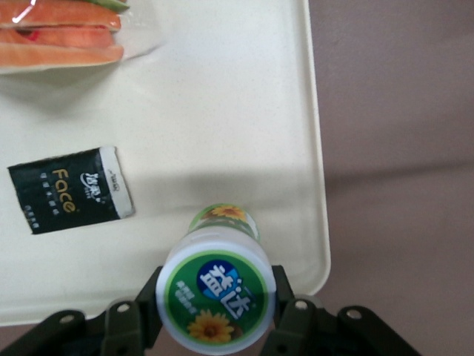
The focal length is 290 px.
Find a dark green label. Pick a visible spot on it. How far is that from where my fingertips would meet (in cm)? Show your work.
Where the fingertips would meet: at (222, 276), depth: about 15.5 cm
Dark green label: at (216, 294), depth: about 12.2 cm
Forward = object depth - fingertip depth = 12.2 - 15.5 = -3.3 cm
Right of the fingertips: about 0.0 cm
Down from the fingertips: about -0.4 cm
Straight-line distance = sqrt(forward^2 + right^2 + down^2) = sqrt((-3.3)^2 + 0.0^2 + (-0.4)^2) = 3.3 cm
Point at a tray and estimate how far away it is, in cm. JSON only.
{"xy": [209, 119], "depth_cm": 21.3}
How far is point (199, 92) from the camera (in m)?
0.209
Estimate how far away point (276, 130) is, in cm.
21.1
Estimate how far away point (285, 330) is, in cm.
8.7
